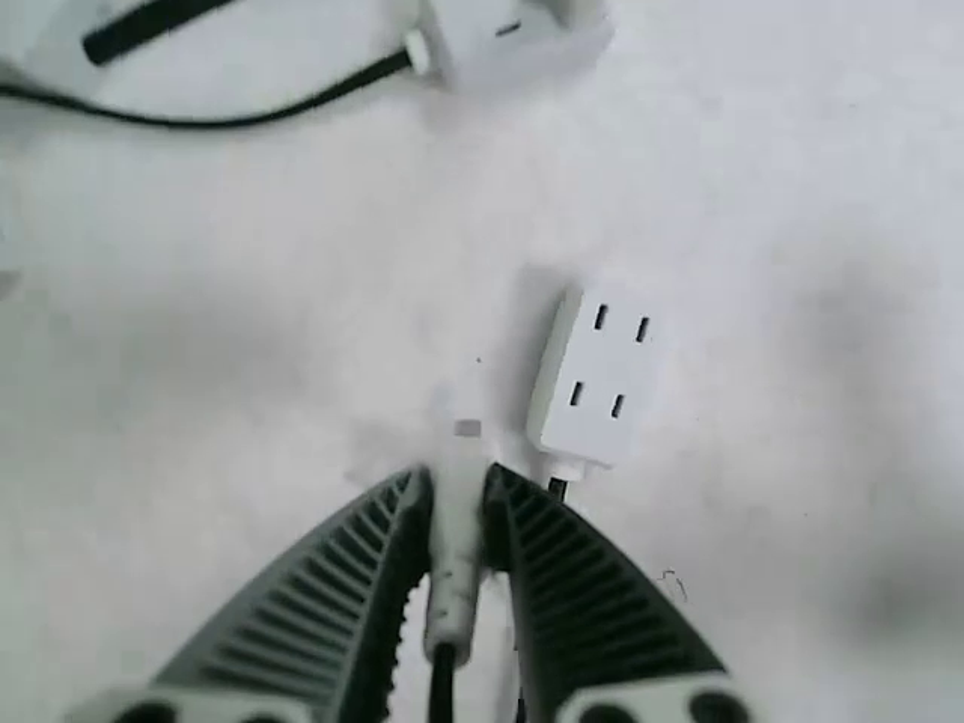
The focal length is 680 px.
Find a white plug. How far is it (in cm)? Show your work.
Location: (490, 44)
Endpoints: (407, 45), (606, 45)
Span in pixels = 606 - 407 = 199 px
True span ≈ 5.0 cm
Distance = focal length · true span / span in pixels = 680 · 5.0 / 199 = 17.1 cm
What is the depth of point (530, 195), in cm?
18.1
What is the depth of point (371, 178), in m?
0.178
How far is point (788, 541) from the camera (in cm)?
20.4
